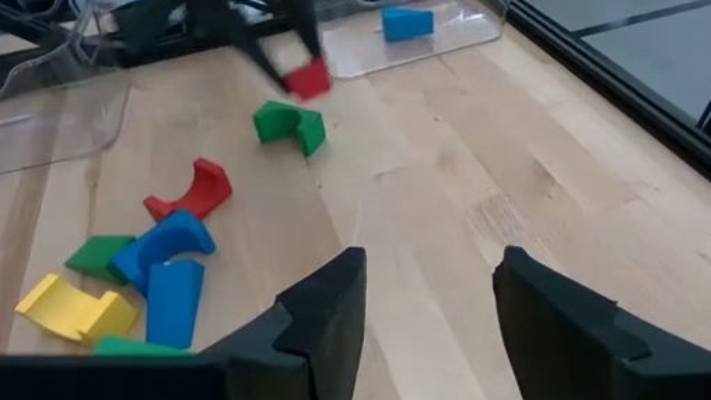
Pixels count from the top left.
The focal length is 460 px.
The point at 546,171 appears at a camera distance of 14.8 inches.
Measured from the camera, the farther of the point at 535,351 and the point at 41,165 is the point at 41,165.
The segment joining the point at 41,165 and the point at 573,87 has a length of 21.2 inches.
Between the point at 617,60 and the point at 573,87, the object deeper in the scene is the point at 617,60.
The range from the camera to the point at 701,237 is 12.3 inches.
